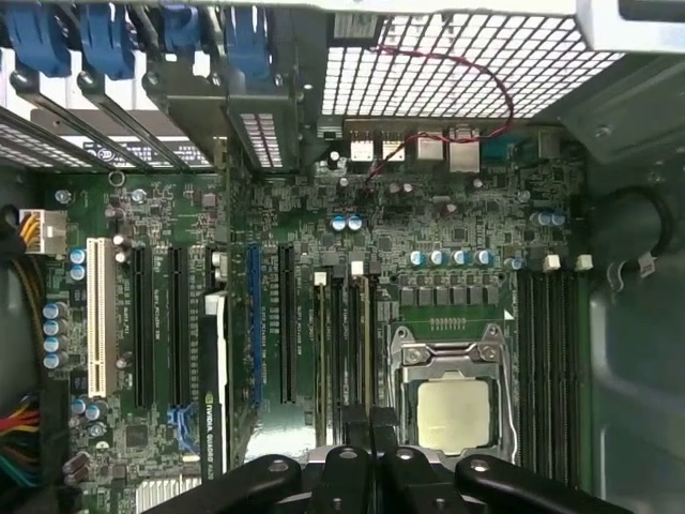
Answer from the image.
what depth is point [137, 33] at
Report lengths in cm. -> 12.8 cm
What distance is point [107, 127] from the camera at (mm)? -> 171 mm
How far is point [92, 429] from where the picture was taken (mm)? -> 235 mm
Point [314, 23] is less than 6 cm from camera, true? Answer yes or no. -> No
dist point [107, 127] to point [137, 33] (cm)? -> 5.6 cm
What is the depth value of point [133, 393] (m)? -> 0.239 m
